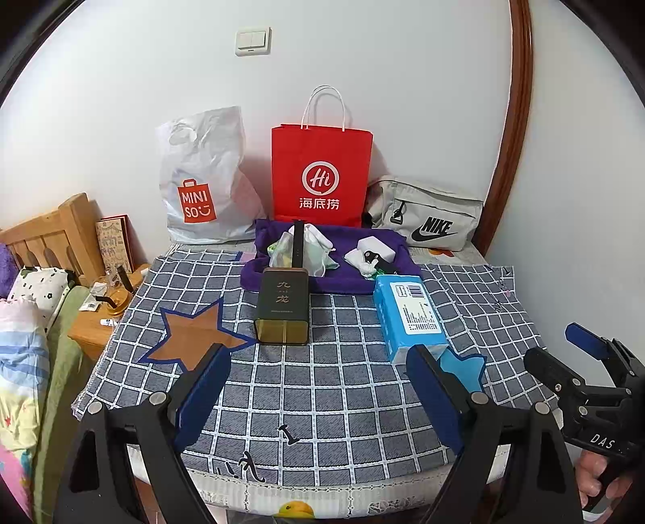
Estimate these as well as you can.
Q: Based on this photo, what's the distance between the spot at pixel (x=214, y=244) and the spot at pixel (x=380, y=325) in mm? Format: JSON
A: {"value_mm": 428}
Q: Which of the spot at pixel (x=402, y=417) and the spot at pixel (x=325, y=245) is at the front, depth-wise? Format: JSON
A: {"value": "spot at pixel (x=402, y=417)"}
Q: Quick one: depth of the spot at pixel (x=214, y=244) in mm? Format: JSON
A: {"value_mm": 568}
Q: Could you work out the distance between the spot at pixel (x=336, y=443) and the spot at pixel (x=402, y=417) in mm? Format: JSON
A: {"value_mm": 101}
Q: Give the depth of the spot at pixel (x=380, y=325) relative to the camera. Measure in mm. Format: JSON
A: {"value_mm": 424}
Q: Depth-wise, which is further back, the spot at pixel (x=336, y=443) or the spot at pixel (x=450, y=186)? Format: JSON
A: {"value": "spot at pixel (x=450, y=186)"}
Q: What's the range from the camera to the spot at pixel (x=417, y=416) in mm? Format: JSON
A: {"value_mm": 295}
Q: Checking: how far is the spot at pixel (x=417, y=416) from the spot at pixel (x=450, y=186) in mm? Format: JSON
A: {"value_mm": 687}
